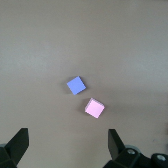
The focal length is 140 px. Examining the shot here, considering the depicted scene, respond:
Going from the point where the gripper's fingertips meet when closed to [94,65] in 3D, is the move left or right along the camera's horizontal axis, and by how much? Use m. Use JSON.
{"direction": "right", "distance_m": 0.070}

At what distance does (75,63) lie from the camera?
634 millimetres

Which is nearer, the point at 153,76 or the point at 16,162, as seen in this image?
the point at 16,162

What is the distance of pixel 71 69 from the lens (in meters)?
0.635

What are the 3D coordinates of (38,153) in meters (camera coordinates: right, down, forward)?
(-0.227, 0.347, 0.659)

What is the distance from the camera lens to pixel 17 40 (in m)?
0.612

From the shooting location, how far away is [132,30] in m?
0.637

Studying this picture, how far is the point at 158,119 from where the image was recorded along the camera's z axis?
26.61 inches

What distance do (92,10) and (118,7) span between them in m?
0.117

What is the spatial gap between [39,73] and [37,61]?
0.184ft

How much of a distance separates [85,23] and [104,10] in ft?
0.338

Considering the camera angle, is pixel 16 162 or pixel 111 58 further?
pixel 111 58

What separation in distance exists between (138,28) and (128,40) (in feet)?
0.236

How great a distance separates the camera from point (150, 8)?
0.634 metres

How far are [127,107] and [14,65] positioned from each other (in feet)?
1.871

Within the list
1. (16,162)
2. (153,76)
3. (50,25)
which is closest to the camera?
(16,162)

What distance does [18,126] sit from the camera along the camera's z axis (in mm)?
642

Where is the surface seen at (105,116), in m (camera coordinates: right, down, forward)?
(0.105, 0.158, 0.661)

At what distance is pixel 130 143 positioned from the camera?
678mm

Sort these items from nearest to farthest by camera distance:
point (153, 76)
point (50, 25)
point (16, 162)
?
point (16, 162) < point (50, 25) < point (153, 76)

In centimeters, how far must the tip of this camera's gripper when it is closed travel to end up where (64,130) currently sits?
52.5

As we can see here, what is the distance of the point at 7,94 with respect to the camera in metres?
0.628

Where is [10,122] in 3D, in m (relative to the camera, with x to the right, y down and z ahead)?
(-0.360, 0.189, 0.639)

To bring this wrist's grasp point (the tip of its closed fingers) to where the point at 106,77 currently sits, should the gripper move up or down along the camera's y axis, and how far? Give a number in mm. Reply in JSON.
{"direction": "up", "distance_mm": 93}

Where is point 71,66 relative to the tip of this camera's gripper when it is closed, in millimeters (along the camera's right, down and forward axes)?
(-39, -147, 471)

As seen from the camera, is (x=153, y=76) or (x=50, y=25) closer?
(x=50, y=25)

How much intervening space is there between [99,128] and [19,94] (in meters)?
0.418
